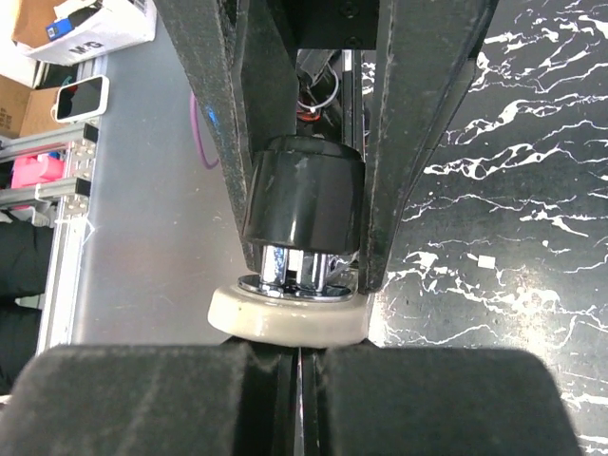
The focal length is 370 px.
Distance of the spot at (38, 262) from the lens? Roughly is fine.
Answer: 81 cm
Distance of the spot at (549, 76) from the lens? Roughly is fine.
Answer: 43 cm
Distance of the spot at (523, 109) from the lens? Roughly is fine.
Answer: 43 cm
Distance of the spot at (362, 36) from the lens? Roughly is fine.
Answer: 12 cm
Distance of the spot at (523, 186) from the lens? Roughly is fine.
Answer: 42 cm
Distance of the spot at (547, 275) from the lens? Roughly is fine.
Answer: 39 cm
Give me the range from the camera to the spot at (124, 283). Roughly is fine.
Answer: 62 cm
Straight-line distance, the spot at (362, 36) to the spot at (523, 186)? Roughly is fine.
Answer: 38 cm
